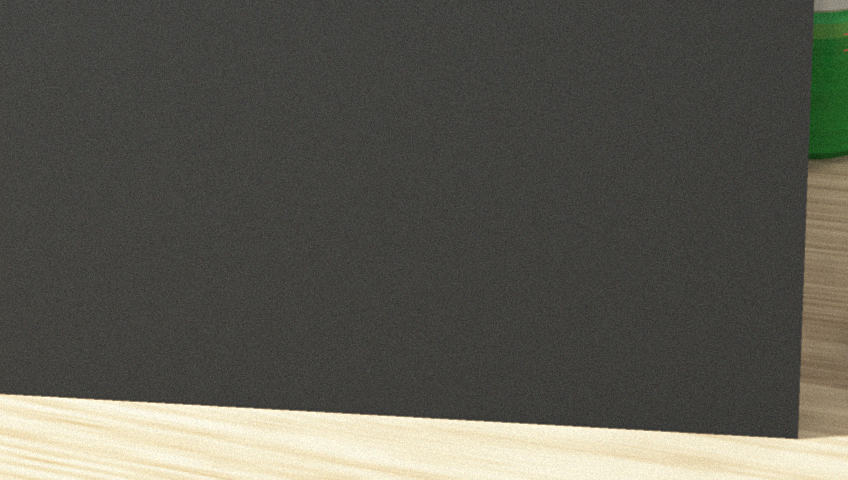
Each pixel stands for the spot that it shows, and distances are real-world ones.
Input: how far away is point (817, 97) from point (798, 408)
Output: 0.316 m
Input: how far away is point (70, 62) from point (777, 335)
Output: 0.317 m
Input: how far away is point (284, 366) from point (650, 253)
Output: 0.173 m
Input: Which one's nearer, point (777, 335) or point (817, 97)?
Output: Point (777, 335)
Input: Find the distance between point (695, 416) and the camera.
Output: 0.775 m
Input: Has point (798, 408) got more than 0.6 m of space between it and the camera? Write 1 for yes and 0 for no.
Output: 1
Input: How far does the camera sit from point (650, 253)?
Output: 0.747 m
